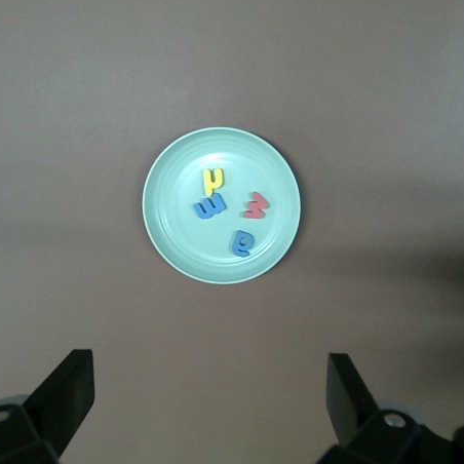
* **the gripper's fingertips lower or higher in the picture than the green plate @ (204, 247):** lower
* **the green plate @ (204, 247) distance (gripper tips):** 15 in
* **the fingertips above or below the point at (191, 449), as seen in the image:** above
